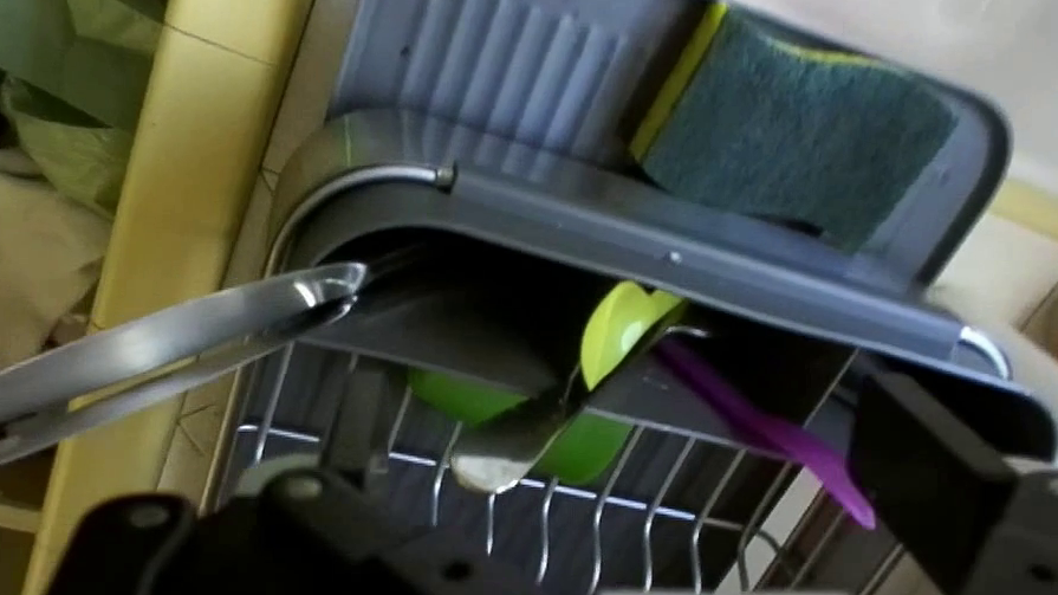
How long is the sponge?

117 mm.

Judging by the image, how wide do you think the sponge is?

72 mm wide.

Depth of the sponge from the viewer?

355 mm from the camera.

